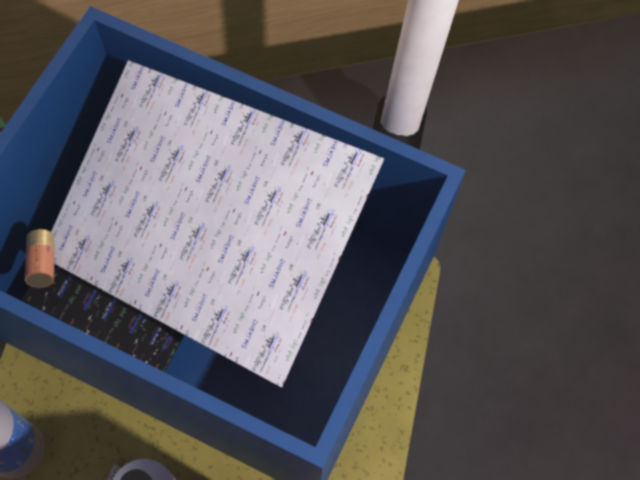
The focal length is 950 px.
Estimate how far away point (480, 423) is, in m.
1.00
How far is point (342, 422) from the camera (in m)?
0.78
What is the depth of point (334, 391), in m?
1.01
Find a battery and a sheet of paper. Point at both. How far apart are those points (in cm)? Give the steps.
Battery: at (39, 258), depth ≈ 88.6 cm
Sheet of paper: at (212, 216), depth ≈ 85.3 cm
Offset in the image plane ≈ 17.0 cm
Depth offset = 88.6 − 85.3 = 3.3 cm
Straight-line distance = √(offset in the image plane² + depth offset²) = √(17.0² + 3.3²) = 17.3 cm
